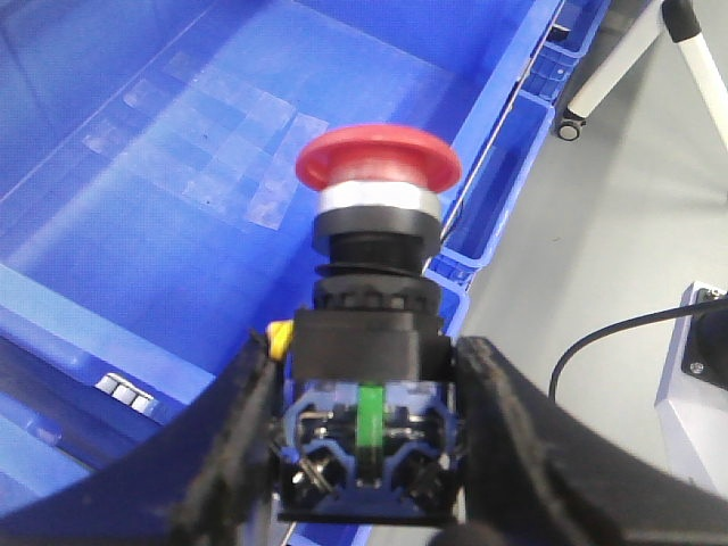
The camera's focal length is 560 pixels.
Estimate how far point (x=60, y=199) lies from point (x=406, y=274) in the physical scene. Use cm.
about 40.6 cm

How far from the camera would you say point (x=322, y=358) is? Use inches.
about 4.2 in

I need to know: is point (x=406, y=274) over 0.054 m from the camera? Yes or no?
yes

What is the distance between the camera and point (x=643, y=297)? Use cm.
about 141.2 cm

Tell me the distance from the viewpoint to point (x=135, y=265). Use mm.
about 422 mm

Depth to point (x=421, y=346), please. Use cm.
about 10.8 cm

